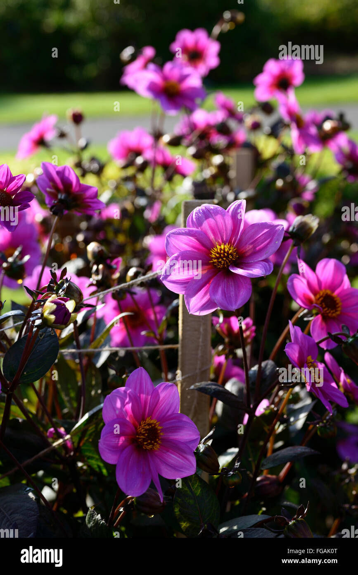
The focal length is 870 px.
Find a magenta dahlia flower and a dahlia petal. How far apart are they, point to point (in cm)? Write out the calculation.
Magenta dahlia flower: pixel (147, 434), depth ≈ 67.1 cm
Dahlia petal: pixel (133, 471), depth ≈ 66.0 cm
Offset in the image plane ≈ 2.8 cm
Depth offset = 67.1 - 66.0 = 1.1 cm
Total distance = √(offset in the image plane² + depth offset²) = √(2.8² + 1.1²) = 3.0 cm
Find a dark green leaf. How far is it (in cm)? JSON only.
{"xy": [195, 505], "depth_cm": 68.7}
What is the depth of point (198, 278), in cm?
68.0
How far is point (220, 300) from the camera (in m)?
0.657
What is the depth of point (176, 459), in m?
0.664
